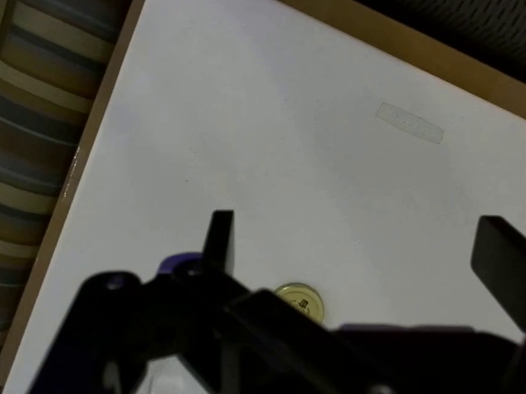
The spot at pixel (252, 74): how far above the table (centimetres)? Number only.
0
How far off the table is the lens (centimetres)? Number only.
47
